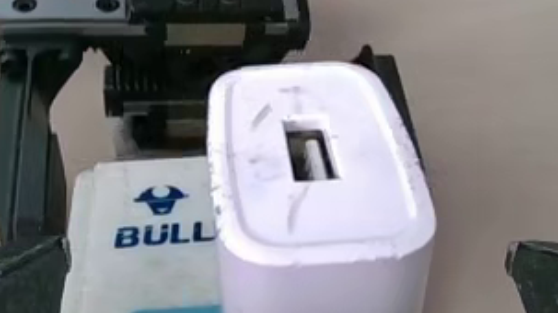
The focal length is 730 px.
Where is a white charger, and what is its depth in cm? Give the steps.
Position in the image: (315, 280)
Edges: (220, 289), (428, 274)
Apparent size = √((428 - 220)² + (289 - 274)²) = 209 px
True size ≈ 2.5 cm
Distance = focal length × true size / apparent size = 730 × 2.5 / 209 = 8.7 cm
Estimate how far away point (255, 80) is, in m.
0.107
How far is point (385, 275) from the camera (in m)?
0.081
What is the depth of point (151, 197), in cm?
16.0
